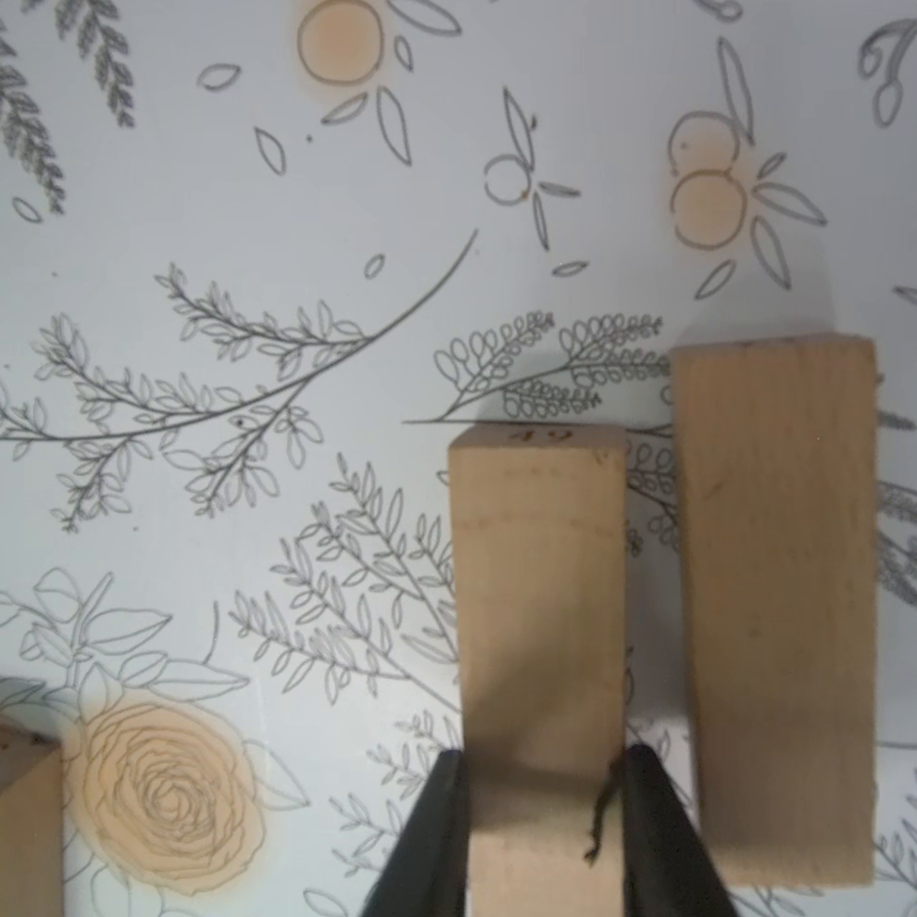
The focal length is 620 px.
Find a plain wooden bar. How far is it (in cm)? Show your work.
Position in the image: (778, 485)
Opposite edges: (685, 616), (874, 608)
Span in pixels = √((874 - 685)² + (616 - 608)²) = 189 px
True span ≈ 2.5 cm
Depth = focal length × true span / span in pixels = 620 × 2.5 / 189 = 8.2 cm
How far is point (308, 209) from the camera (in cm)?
9.8
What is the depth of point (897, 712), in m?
0.103
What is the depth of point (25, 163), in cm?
10.1
